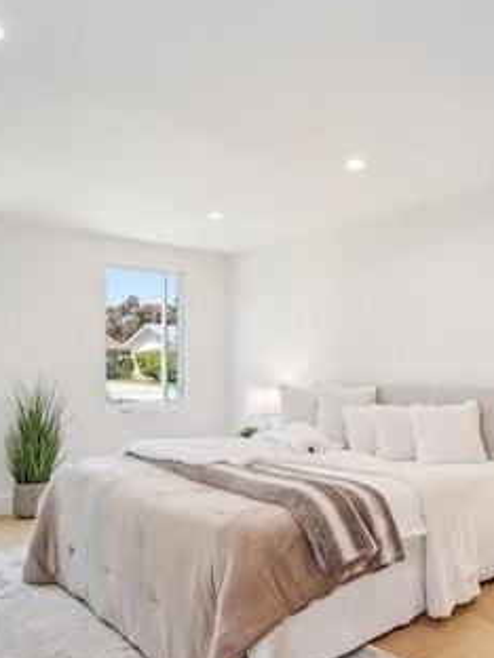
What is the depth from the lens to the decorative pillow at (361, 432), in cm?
412.5
